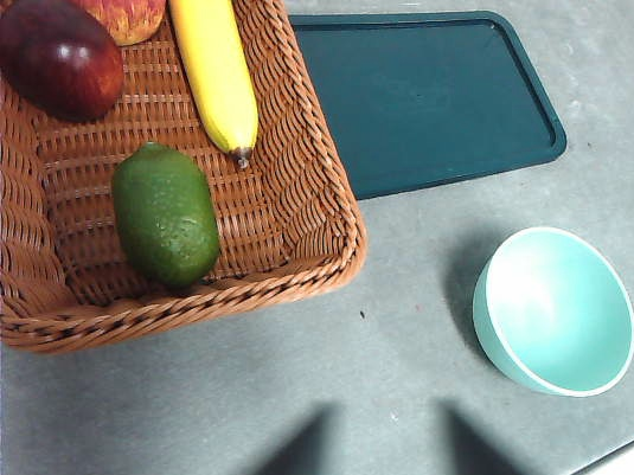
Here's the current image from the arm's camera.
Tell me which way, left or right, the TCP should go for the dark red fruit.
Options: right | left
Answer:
left
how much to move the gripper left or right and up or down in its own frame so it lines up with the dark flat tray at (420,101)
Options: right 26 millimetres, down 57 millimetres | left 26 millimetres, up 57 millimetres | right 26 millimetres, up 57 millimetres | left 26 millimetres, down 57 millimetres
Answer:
right 26 millimetres, up 57 millimetres
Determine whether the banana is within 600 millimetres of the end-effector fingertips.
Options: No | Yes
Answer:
Yes
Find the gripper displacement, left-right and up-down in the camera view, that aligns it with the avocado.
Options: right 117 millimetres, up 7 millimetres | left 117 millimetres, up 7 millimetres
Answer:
left 117 millimetres, up 7 millimetres
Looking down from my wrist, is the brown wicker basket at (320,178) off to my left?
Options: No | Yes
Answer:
Yes
